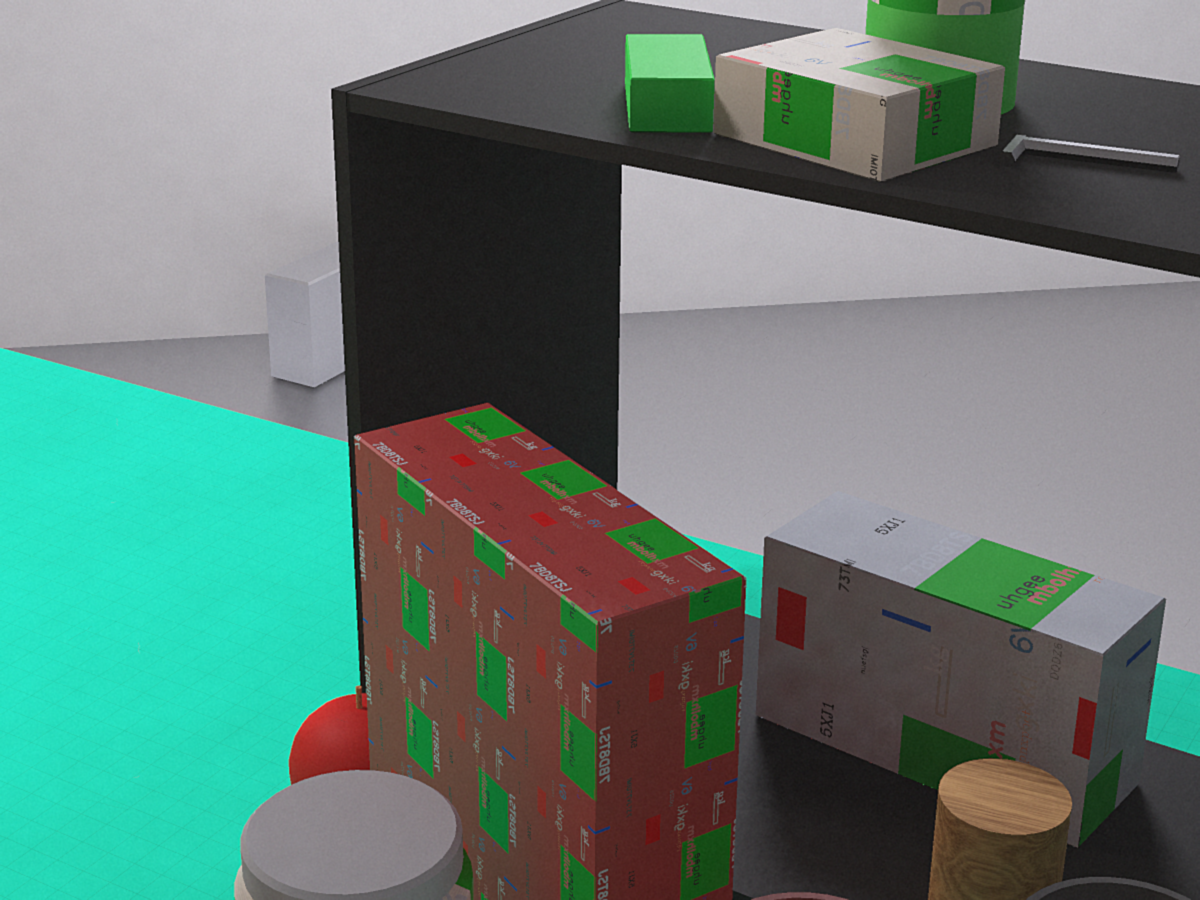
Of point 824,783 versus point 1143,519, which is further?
point 1143,519

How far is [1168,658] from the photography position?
2.75 meters

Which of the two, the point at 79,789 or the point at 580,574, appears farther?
the point at 79,789

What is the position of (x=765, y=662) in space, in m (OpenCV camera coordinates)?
(0.077, 0.099, 0.932)

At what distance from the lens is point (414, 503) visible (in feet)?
2.34

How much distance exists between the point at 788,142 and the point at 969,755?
308 mm

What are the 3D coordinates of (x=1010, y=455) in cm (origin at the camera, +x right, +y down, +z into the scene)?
(68.8, 0.9, 334.6)

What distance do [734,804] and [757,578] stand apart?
0.41 m

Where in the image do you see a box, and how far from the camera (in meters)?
(858, 102), 0.683 meters

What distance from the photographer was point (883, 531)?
91.2cm

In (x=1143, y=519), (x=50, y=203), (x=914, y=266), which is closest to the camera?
(x=1143, y=519)

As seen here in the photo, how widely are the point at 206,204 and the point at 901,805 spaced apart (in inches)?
118.23

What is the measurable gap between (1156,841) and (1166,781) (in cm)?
4.8

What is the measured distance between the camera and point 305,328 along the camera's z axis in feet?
11.59

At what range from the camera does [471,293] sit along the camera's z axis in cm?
89.6

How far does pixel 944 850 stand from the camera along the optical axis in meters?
0.79

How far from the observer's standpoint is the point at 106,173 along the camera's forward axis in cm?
363.6

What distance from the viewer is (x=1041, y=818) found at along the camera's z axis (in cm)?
77.5
